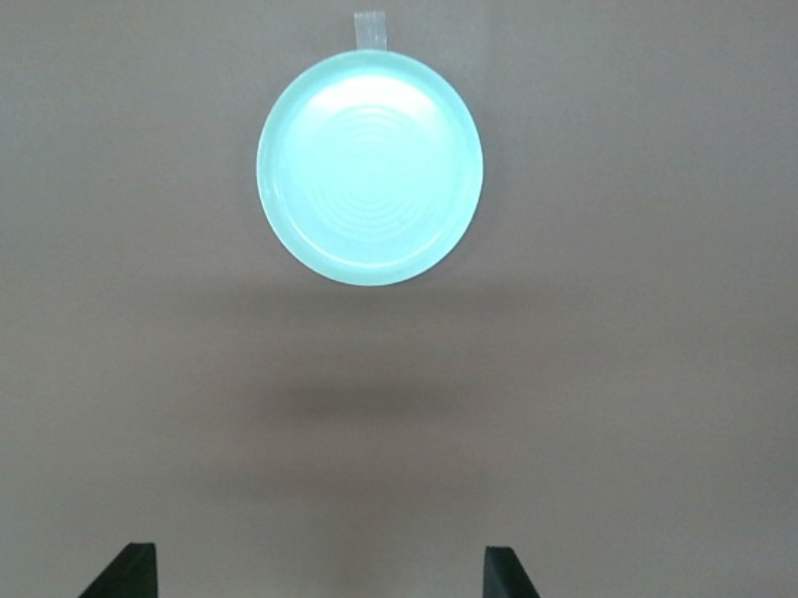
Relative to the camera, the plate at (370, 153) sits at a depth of 46 cm.
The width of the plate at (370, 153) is 19 cm.
